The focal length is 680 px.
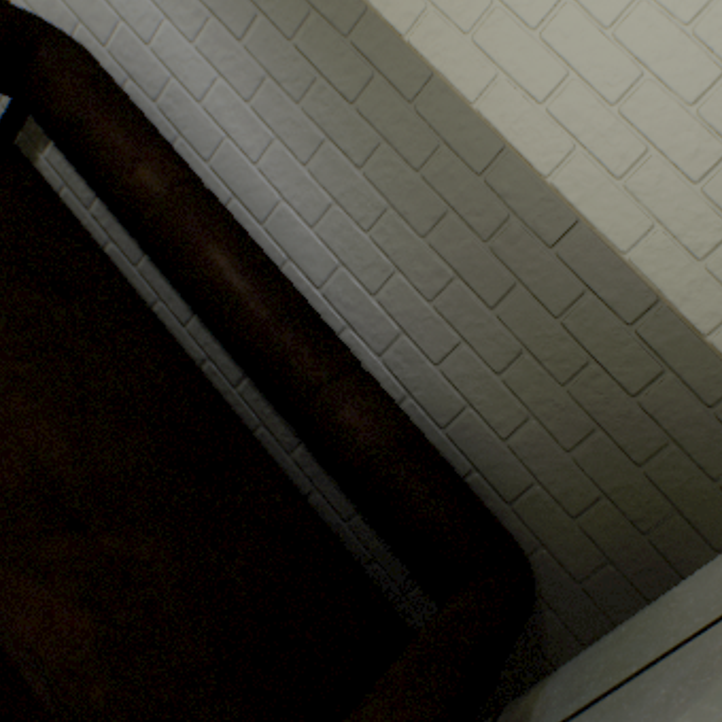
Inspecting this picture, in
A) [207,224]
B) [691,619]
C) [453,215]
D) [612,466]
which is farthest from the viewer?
[207,224]

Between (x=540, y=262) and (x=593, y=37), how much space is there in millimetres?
491

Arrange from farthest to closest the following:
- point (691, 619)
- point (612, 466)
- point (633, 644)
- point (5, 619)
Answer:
point (612, 466) → point (633, 644) → point (691, 619) → point (5, 619)

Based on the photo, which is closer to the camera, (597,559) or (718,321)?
(718,321)

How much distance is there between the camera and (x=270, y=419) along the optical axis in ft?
6.40

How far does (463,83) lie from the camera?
1.62m

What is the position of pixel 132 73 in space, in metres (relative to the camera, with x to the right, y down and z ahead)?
(-0.65, -0.83, 2.07)

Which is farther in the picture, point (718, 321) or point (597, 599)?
point (597, 599)

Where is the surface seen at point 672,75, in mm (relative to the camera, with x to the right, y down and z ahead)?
(661, -599, 1415)

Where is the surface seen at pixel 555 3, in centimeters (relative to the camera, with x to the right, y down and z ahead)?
(44, -79, 151)

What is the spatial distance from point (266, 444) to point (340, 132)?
87cm

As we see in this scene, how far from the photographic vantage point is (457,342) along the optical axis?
66.1 inches

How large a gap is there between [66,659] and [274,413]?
89cm

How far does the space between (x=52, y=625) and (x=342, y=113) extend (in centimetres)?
132

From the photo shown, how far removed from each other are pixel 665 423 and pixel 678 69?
754 mm

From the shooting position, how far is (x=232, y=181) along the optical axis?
76.5 inches

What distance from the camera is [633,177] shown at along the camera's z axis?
1.46 m

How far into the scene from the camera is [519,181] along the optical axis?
1579 mm

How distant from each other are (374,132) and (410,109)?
11 centimetres

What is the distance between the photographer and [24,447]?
4.73 ft

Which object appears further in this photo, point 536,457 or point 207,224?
point 207,224

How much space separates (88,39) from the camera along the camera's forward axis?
2131 mm

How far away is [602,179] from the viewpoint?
58.8 inches
